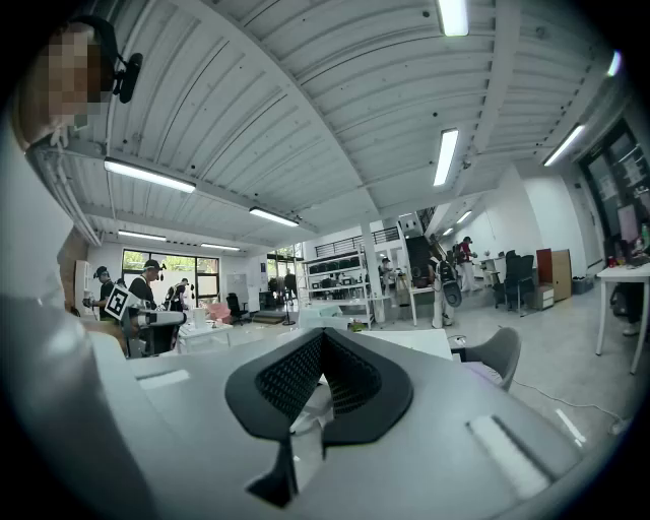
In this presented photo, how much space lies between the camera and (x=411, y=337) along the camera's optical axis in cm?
89.9

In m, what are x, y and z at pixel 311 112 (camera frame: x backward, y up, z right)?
(-1.123, 1.318, -0.139)

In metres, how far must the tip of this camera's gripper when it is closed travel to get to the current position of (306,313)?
3.23

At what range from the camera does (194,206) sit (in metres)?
2.44

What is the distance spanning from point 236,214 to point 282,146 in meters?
2.15

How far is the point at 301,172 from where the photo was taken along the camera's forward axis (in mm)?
2231

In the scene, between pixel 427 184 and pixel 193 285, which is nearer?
pixel 427 184

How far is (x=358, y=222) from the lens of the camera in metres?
4.13

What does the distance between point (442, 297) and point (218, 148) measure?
13.919ft

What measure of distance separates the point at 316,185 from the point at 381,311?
3.14 meters

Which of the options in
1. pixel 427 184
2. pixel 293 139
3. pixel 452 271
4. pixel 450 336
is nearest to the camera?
pixel 293 139

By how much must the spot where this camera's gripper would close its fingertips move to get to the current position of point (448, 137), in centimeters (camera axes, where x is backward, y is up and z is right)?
(-103.6, 130.3, 132.5)

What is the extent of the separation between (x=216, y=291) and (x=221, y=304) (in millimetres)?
1015

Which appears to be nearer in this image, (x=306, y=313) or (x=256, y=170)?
(x=256, y=170)

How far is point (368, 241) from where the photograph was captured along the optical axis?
13.040 ft

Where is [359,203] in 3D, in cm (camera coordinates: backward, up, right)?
(-350.0, 118.4, 78.1)

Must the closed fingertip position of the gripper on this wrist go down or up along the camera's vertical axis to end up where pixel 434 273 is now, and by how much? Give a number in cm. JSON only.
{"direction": "down", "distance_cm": 33.8}

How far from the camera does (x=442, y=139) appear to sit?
119.9 cm

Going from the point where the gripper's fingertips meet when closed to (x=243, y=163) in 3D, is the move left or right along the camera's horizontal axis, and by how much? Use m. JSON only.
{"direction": "left", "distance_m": 1.152}

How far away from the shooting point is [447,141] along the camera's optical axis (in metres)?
1.20

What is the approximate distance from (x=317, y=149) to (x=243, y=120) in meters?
0.98

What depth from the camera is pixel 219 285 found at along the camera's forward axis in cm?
526.9

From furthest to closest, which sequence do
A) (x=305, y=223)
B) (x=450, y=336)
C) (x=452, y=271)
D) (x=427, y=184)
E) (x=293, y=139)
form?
(x=305, y=223)
(x=427, y=184)
(x=452, y=271)
(x=450, y=336)
(x=293, y=139)

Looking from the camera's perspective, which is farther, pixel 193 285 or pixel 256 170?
pixel 193 285

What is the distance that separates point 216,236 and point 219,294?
2850mm

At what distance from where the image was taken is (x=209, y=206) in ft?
8.53

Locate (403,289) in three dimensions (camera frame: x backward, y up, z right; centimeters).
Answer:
(-490.9, -127.7, 269.4)
